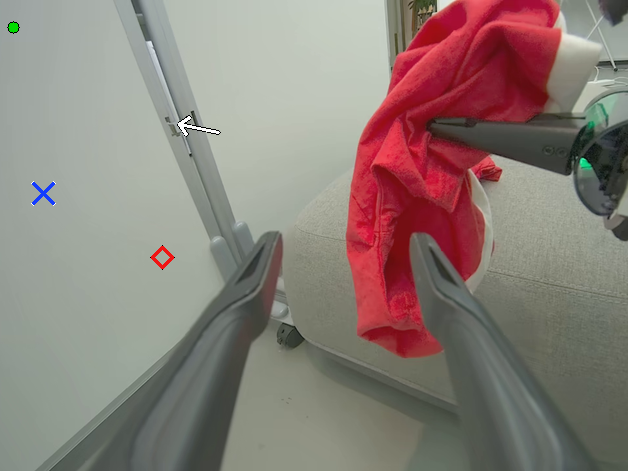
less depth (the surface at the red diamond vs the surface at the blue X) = the surface at the blue X
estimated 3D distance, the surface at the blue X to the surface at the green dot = 8in
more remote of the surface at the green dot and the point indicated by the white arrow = the point indicated by the white arrow
